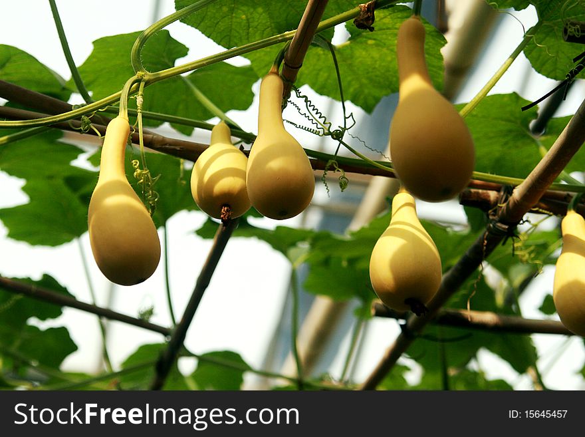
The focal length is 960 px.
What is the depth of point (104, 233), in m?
1.005
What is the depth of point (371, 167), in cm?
128.9
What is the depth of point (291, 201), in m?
1.018
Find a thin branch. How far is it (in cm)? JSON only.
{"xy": [481, 320], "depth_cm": 162.9}
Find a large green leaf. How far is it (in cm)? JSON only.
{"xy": [368, 62], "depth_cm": 146.7}
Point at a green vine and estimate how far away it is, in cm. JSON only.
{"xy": [144, 170], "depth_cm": 111.9}
